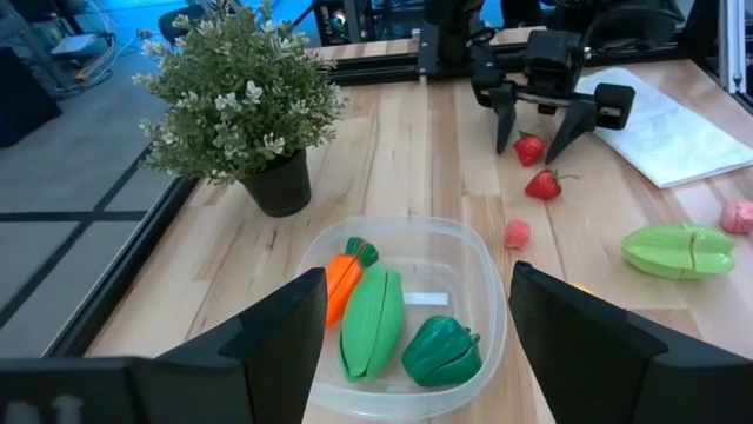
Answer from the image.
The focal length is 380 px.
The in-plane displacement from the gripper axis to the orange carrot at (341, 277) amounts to 4.4 cm left and 10.7 cm down.
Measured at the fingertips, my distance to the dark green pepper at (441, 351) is 18.0 cm.
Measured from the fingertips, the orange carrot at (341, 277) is 22.7 cm away.
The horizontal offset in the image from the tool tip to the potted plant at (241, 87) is 13.1 cm left.
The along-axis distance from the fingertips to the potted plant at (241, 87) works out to 25.1 cm.
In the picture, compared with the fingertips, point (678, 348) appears lower.
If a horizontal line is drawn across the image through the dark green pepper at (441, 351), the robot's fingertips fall above it.
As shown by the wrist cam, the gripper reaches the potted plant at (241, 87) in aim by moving up.
